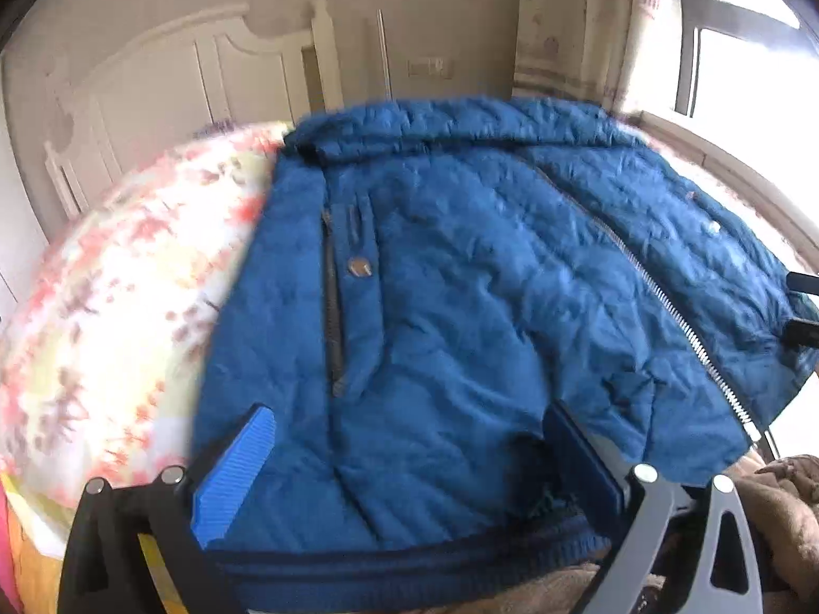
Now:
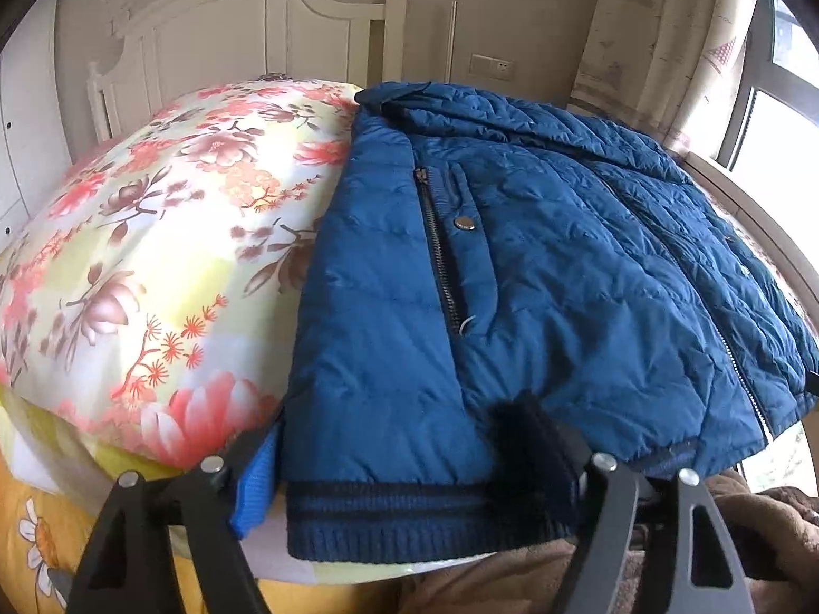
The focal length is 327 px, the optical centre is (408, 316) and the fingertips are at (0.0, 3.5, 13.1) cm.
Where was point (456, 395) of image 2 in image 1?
[325, 465]
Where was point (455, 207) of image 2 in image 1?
[354, 248]
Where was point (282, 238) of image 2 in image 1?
[208, 315]
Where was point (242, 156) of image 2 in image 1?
[168, 235]
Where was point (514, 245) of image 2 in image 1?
[402, 282]
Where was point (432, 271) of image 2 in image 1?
[321, 331]
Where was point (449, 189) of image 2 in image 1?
[351, 228]
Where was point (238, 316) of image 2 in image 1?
[174, 400]
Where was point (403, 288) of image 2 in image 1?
[284, 362]
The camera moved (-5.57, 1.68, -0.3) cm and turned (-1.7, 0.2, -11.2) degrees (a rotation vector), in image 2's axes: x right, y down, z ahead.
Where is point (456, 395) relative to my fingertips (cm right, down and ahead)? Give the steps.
In image 1: (325, 465)
Lens distortion: too large to triangulate
Estimated depth ~ 10.8 cm
Right of the camera = (x - centre x) * depth / focal length = (456 - 408) * 10.8 / 327 = 1.6 cm
Down from the camera = (y - centre y) * depth / focal length = (395 - 316) * 10.8 / 327 = 2.6 cm
From the fingertips = (right, down, depth) - fingertips = (1.6, 2.6, 10.8) - (0.0, 3.5, 13.1) = (1.6, -0.9, -2.3) cm
Would closing now pinch that exact spot? maybe
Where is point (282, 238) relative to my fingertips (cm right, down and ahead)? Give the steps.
In image 1: (208, 315)
Lens distortion: too large to triangulate
Estimated depth ~ 19.9 cm
Right of the camera ~ -8.3 cm
Down from the camera ~ -5.1 cm
From the fingertips = (right, down, depth) - fingertips = (-8.3, -5.1, 19.9) - (0.0, 3.5, 13.1) = (-8.3, -8.6, 6.8) cm
Would closing now pinch that exact spot? no
